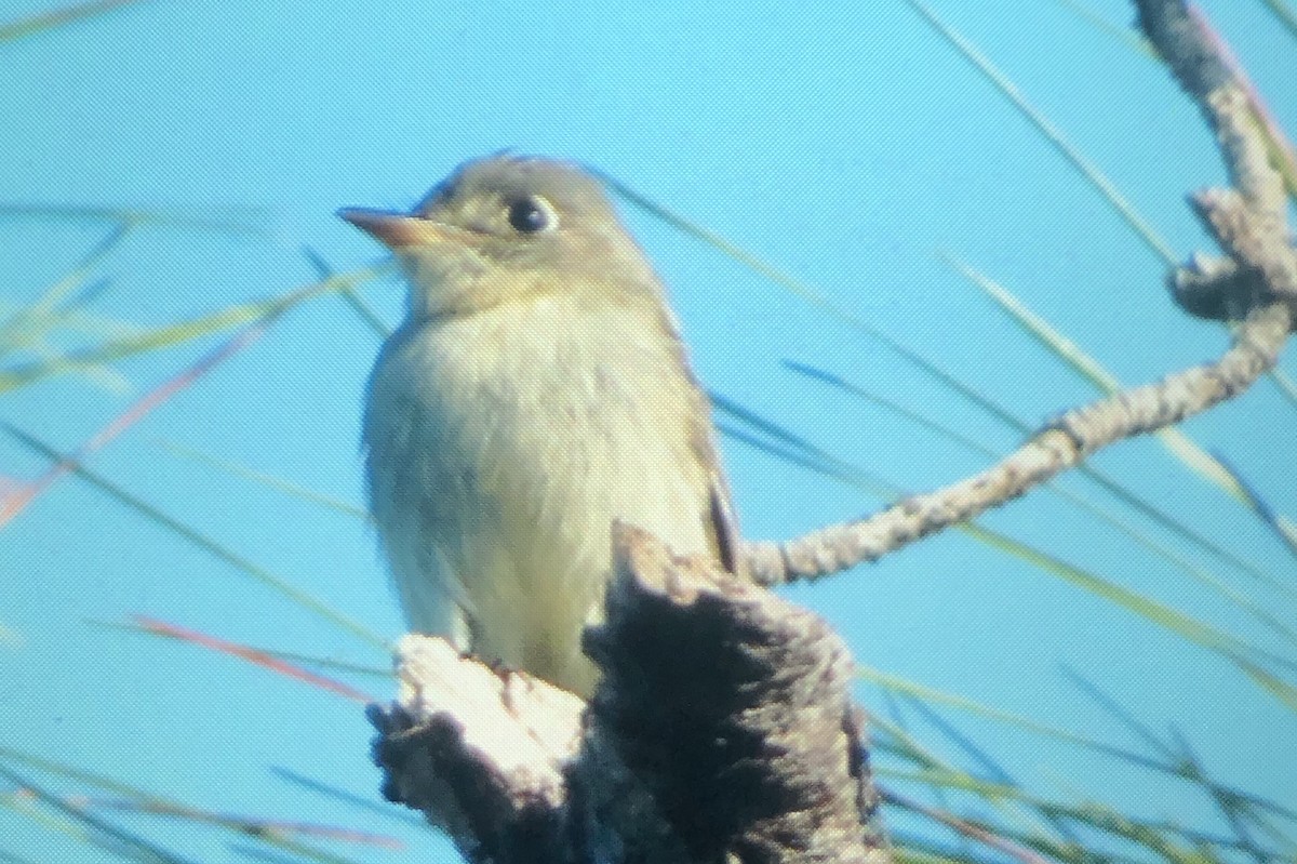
How far is the bare tree branch located at (647, 733) from me, looking through this camera? Report lengths in cm. No need to be exact.
Answer: 34 cm
